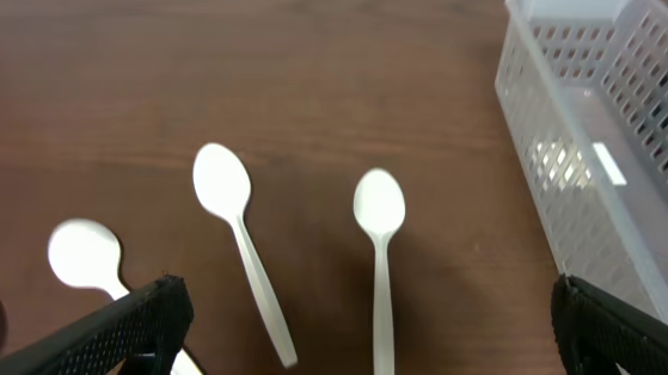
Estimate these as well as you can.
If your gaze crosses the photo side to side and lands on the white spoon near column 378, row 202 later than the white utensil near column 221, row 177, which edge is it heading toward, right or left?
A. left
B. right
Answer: B. right
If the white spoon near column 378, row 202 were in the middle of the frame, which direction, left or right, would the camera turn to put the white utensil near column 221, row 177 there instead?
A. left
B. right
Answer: A. left
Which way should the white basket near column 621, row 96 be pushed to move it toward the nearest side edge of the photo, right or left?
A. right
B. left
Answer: A. right
